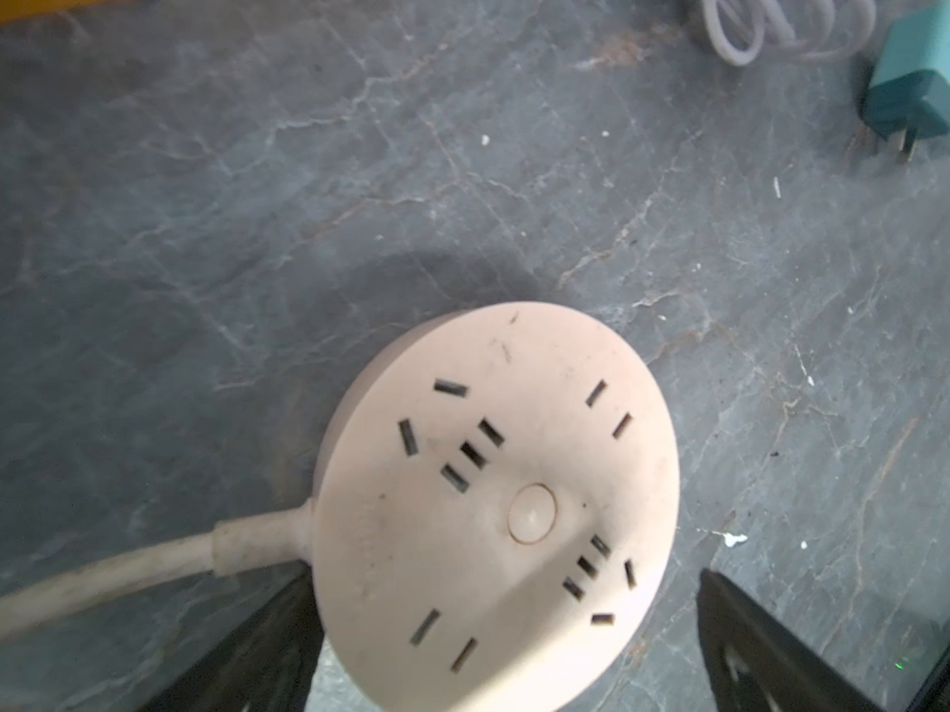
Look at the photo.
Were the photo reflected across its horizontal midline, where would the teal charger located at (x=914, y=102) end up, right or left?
right
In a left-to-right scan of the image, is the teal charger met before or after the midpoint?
after
